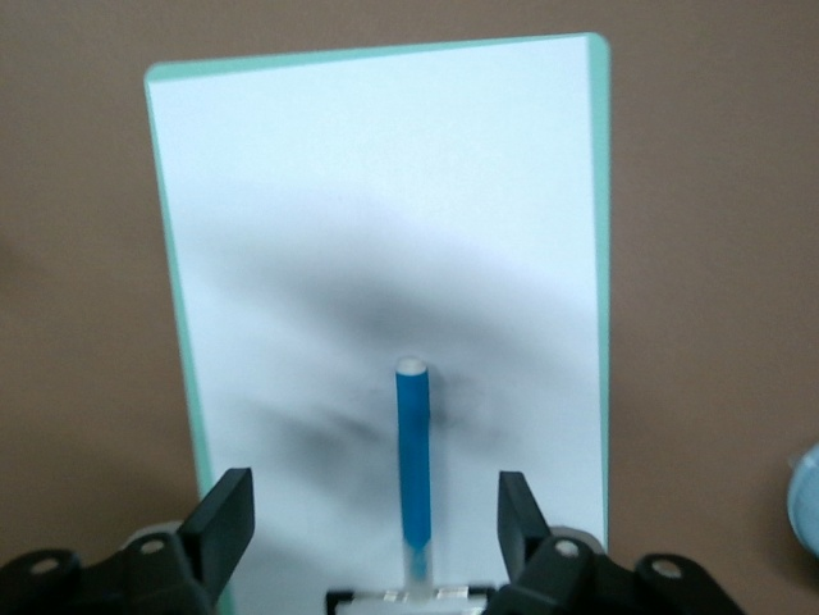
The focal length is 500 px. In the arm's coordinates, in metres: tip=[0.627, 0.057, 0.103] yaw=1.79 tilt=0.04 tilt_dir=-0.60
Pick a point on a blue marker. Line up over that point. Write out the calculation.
Blue marker: at (411, 370)
Where the gripper would land: (394, 401)
Offset right in the image ≈ 0.010 m
Offset up in the image ≈ 0.015 m
Image right, in the arm's axes = (cos(yaw), sin(yaw)) = (cos(1.79), sin(1.79)) = (-0.217, 0.976)
Image up, in the arm's axes = (-sin(yaw), cos(yaw)) = (-0.976, -0.217)
Move = offset right × image right + offset up × image up = 0.010 × (-0.217, 0.976) + 0.015 × (-0.976, -0.217) = (-0.017, 0.007) m
Goal = tip + move = (0.627, 0.057) + (-0.017, 0.007) = (0.610, 0.064) m
Distance to move = √((-0.017)² + 0.007²) = 0.018 m
Lined up before moving (within 0.02 m)? 0.018 < 0.02, so yes
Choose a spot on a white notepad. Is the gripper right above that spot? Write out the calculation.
White notepad: at (374, 205)
Where the gripper would land: (394, 401)
Offset right in the image ≈ -0.008 m
Offset up in the image ≈ 0.098 m
Image right, in the arm's axes = (cos(yaw), sin(yaw)) = (cos(1.79), sin(1.79)) = (-0.217, 0.976)
Image up, in the arm's axes = (-sin(yaw), cos(yaw)) = (-0.976, -0.217)
Move = offset right × image right + offset up × image up = -0.008 × (-0.217, 0.976) + 0.098 × (-0.976, -0.217) = (-0.094, -0.029) m
Goal = tip + move = (0.627, 0.057) + (-0.094, -0.029) = (0.533, 0.028) m
Distance to move = √((-0.094)² + (-0.029)²) = 0.098 m
Lined up (within 0.02 m)? 0.098 ≥ 0.02, so no
